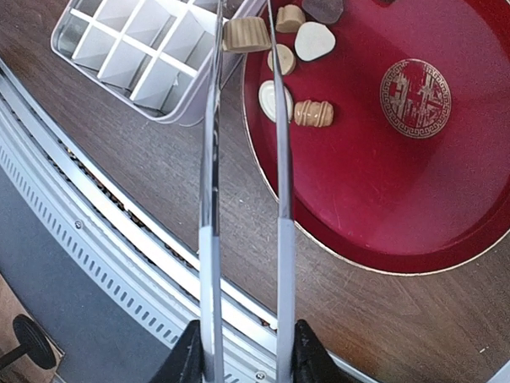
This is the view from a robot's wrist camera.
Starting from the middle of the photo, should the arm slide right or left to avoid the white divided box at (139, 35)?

Right.

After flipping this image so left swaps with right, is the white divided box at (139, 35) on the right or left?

Right.

